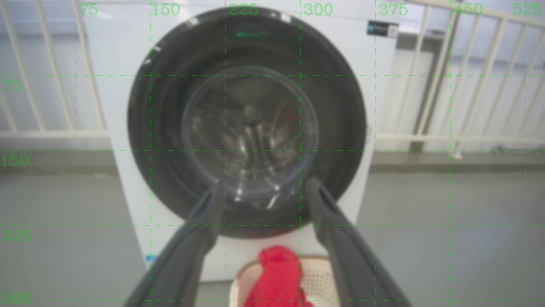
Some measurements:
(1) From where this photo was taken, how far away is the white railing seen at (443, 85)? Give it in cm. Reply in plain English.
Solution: The white railing seen at (443, 85) sits 124 cm from the camera.
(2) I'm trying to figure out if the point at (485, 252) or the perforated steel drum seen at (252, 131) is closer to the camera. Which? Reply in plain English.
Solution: Comparing the point at (485, 252) with the perforated steel drum seen at (252, 131), the nearer to the camera is the perforated steel drum seen at (252, 131).
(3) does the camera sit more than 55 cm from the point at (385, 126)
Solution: yes
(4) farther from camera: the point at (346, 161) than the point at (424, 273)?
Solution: no
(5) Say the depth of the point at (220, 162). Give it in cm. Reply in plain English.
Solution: The point at (220, 162) is at a depth of 47 cm.
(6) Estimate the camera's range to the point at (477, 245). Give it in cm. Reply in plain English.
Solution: In this image, the depth of the point at (477, 245) is roughly 75 cm.
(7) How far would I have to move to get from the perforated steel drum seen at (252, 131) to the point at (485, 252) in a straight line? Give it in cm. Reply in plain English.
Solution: Going straight from the perforated steel drum seen at (252, 131) to the point at (485, 252) covers 96 cm.
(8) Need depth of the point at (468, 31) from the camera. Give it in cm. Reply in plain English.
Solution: The point at (468, 31) lies at roughly 113 cm from the camera.
